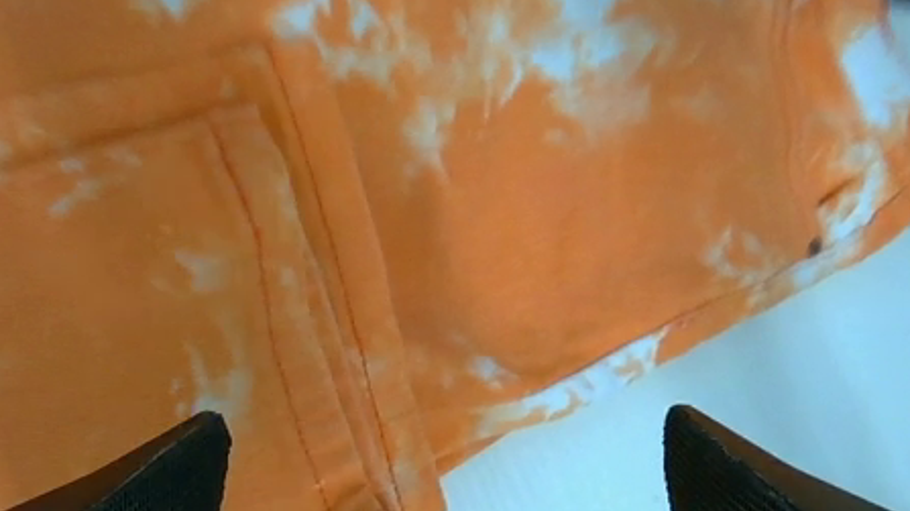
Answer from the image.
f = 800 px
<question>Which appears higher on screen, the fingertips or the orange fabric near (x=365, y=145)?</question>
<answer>the orange fabric near (x=365, y=145)</answer>
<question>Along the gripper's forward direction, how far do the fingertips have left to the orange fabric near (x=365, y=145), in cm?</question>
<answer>12.0 centimetres</answer>
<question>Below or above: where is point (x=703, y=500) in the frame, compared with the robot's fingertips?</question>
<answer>below</answer>
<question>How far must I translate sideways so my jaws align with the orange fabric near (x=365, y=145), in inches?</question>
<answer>0.9 inches to the left</answer>
